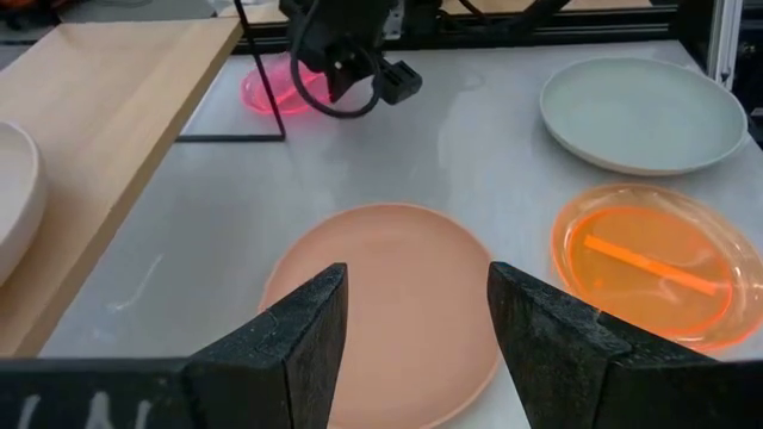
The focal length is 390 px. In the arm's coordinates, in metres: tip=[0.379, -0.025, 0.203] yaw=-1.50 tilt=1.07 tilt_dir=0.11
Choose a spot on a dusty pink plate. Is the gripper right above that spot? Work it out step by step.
Dusty pink plate: pixel (382, 297)
Where the gripper would land: below the picture
Offset right in the picture ~ -0.027 m
Offset up in the picture ~ 0.113 m
Picture right, in the arm's axes = (cos(yaw), sin(yaw)) = (cos(-1.50), sin(-1.50)) = (0.071, -0.997)
Picture up, in the arm's axes = (-sin(yaw), cos(yaw)) = (0.997, 0.071)
Move = offset right * picture right + offset up * picture up = -0.027 * (0.071, -0.997) + 0.113 * (0.997, 0.071) = (0.111, 0.035) m
Target = tip + move = (0.379, -0.025) + (0.111, 0.035) = (0.490, 0.010) m
Length of the move = sqrt(0.111**2 + 0.035**2) = 0.116 m
Lined up (within 0.02 m)? 0.116 >= 0.02, so no
